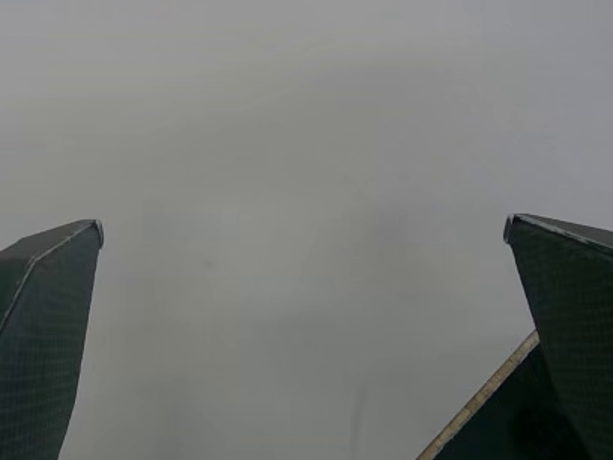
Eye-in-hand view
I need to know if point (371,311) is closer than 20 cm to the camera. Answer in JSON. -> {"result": true}
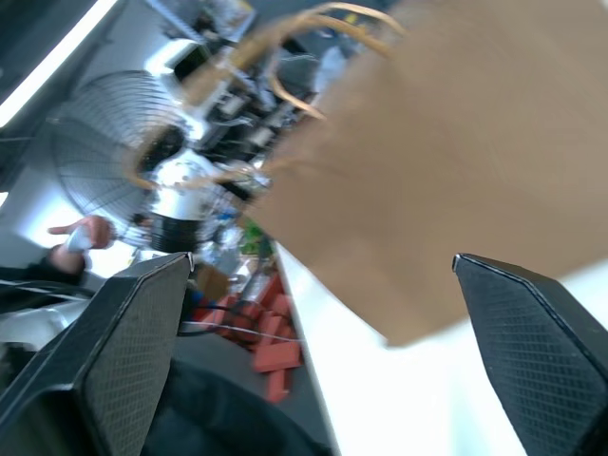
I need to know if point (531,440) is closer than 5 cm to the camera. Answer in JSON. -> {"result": false}
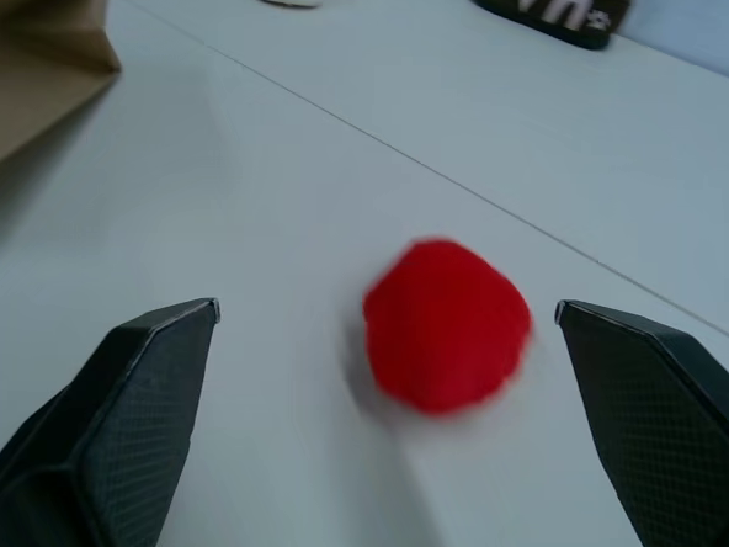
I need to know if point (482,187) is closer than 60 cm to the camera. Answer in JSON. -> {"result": true}
